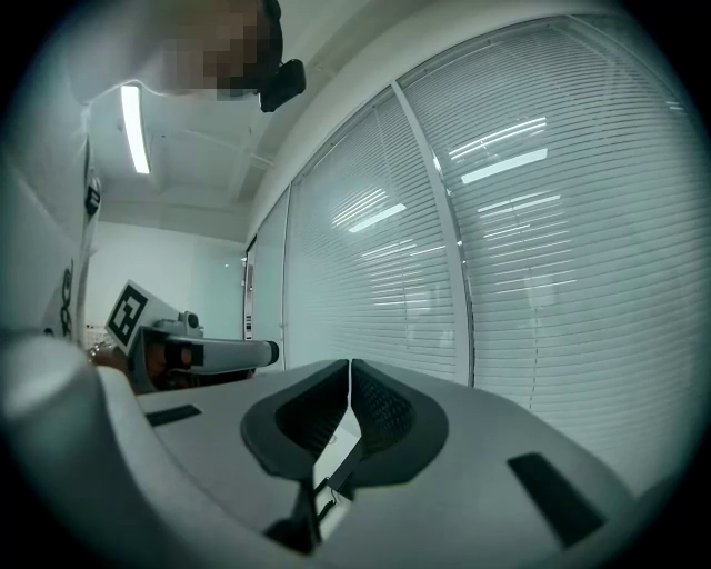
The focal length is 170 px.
Operator: please estimate depth for the point at (x=400, y=238)
Robot: 51.4 cm from the camera.
Operator: Range to the point at (x=357, y=160)?
Robot: Maybe 69.5 cm.
Operator: Which is closest to the camera between the point at (x=331, y=341) and the point at (x=222, y=185)?
Robot: That would be the point at (x=331, y=341).
Operator: Of the point at (x=239, y=296) and the point at (x=452, y=242), which lies nearer to the camera?
Robot: Closer: the point at (x=452, y=242)
Operator: Between the point at (x=400, y=238) and the point at (x=258, y=146), how far is it?
Robot: Looks like 230.2 cm.
Operator: Would you say the point at (x=258, y=146) sits under 100 cm away from the camera?
Robot: No
Operator: Between the point at (x=452, y=242) and the point at (x=331, y=341), what's the distance?
Robot: About 59.8 cm.
